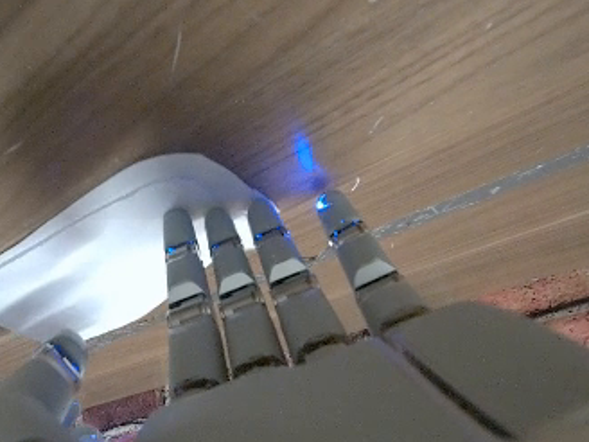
Operator: In this image, is the spot at <180, 13> over 0.06 meters away from the camera?
Robot: yes
Operator: Which one is less deep in the scene, the spot at <149, 187> or the spot at <541, 216>?
Robot: spot at <149, 187>
Operator: How far from the camera would you say the spot at <333, 65> is, in m? Just the number.
Robot: 0.137
Operator: Between the spot at <496, 293> and the spot at <15, 81>, which is nearer the lens?
Robot: spot at <15, 81>
Operator: How far does the spot at <523, 124> lie from the point of view of this shot, in m? Just the number.
Robot: 0.200
Operator: What is the true 3D distance from the spot at <333, 65> to the spot at <149, 187>, in m? Just the number.
Robot: 0.073
